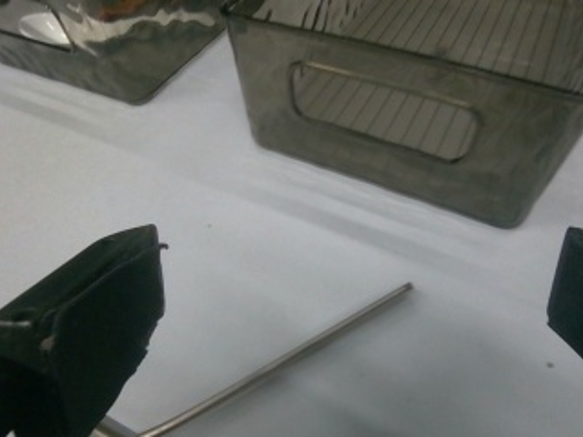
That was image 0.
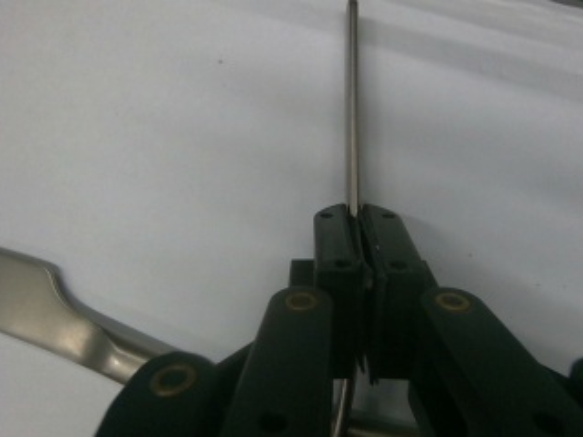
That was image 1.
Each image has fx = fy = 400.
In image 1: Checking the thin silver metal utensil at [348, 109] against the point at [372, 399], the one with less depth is the point at [372, 399].
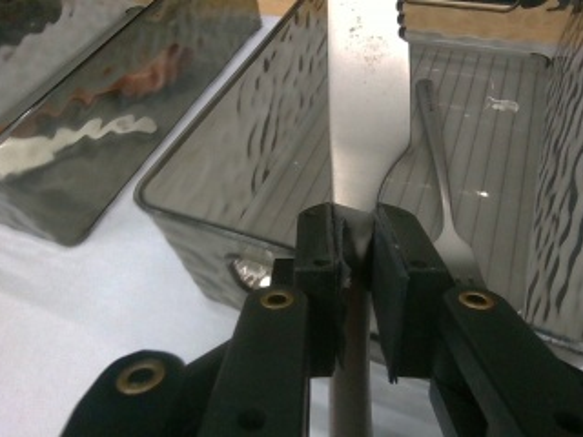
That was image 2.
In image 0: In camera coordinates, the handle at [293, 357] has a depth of 154mm.
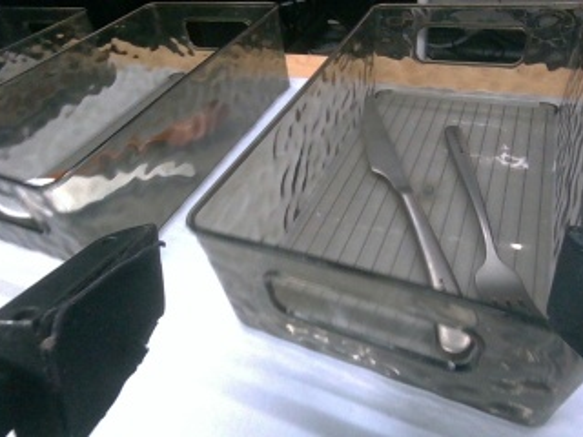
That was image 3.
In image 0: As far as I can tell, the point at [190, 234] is 197mm from the camera.
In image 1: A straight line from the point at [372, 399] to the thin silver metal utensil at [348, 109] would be 82mm long.
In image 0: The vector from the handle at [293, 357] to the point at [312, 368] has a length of 8mm.
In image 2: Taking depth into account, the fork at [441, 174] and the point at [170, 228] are 158mm apart.
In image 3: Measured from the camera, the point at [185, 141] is 273mm away.
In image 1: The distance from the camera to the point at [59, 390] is 112mm.
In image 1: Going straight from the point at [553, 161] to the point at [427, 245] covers 44mm.
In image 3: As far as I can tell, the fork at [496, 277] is 203mm from the camera.
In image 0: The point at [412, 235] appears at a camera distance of 184mm.
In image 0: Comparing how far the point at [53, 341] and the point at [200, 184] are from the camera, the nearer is the point at [53, 341].
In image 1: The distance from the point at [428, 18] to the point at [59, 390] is 158mm.
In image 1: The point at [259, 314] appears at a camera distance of 110mm.
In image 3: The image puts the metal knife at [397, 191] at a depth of 261mm.
